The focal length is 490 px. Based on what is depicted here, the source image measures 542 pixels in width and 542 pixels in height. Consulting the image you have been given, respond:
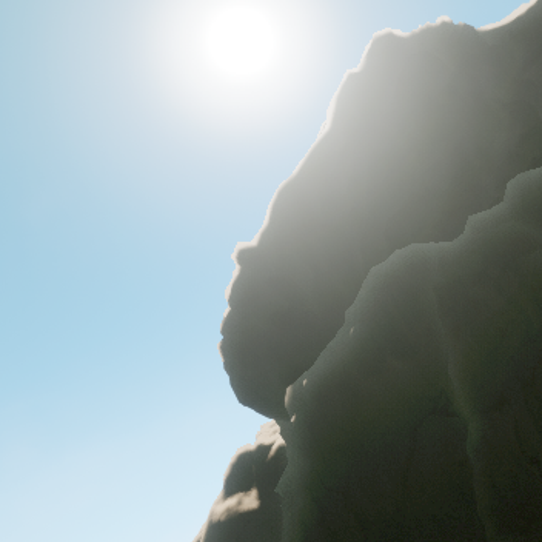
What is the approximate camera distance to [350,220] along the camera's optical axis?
36.4 metres

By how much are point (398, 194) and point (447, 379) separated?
66.7ft

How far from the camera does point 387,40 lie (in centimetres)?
4082

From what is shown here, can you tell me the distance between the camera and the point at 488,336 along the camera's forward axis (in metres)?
14.7

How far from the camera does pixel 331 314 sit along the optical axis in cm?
4058

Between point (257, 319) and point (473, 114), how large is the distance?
80.2 ft

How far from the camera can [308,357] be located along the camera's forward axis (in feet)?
138

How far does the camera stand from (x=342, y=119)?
40.5 meters

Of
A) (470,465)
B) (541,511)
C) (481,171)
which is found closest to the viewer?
(541,511)

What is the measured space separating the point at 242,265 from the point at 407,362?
30.5 metres

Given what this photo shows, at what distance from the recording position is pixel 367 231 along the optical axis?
34961 millimetres

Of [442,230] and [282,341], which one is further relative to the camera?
[282,341]

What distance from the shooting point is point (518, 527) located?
13803 mm

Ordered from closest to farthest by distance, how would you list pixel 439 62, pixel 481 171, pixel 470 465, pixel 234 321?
1. pixel 470 465
2. pixel 481 171
3. pixel 439 62
4. pixel 234 321

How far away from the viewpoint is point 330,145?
4078 centimetres

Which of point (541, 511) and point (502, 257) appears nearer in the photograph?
point (541, 511)

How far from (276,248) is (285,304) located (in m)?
4.89

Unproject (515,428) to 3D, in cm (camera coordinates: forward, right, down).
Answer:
(1402, 767, 495)

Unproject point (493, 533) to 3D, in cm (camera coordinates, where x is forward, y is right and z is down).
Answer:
(1385, 708, 840)

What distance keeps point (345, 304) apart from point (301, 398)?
814 inches

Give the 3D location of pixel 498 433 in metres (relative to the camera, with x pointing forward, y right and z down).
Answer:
(14.33, 7.26, 5.20)

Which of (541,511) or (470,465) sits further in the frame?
(470,465)

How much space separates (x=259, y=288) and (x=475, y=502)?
32.2m
